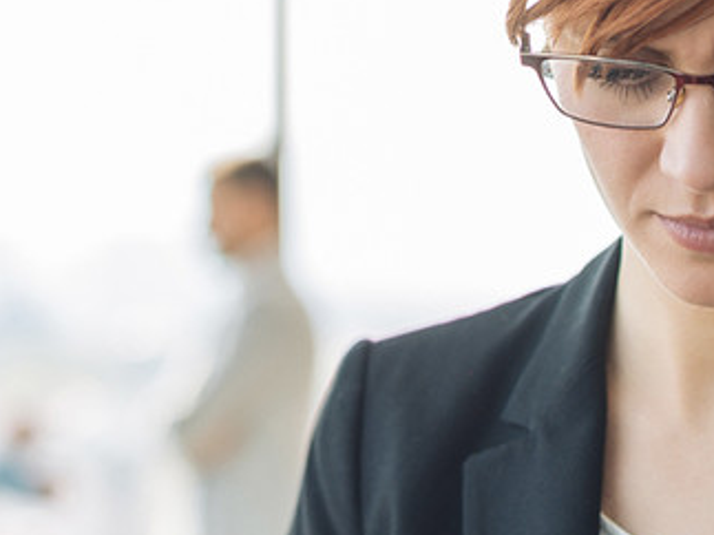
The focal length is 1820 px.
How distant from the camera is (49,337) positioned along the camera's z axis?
491 centimetres

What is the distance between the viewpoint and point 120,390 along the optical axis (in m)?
4.95

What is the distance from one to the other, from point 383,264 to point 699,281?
3969mm

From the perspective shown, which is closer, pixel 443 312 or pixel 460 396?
pixel 460 396

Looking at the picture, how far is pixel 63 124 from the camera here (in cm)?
487

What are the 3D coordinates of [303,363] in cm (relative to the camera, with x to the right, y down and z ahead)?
(-11, 20, 375)

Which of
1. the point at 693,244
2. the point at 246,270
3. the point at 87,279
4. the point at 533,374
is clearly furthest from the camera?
the point at 87,279

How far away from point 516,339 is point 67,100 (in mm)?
3720

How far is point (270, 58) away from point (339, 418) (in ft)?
12.6

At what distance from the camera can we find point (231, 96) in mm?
5032

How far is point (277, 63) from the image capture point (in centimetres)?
504

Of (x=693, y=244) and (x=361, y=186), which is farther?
(x=361, y=186)

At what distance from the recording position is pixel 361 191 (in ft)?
16.5

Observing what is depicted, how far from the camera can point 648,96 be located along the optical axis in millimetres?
1053

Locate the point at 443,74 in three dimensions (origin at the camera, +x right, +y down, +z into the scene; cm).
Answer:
(23, -52, 494)

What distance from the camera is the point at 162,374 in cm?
499

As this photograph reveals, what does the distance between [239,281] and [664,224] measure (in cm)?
272

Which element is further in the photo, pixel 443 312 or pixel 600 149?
pixel 443 312

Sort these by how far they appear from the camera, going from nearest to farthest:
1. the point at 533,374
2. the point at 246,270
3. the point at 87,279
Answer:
the point at 533,374, the point at 246,270, the point at 87,279

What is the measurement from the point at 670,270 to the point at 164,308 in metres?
3.97

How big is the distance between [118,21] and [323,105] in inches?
24.0

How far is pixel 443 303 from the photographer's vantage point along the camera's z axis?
5.06 metres

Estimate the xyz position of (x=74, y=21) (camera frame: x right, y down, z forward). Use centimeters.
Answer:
(-76, -66, 487)
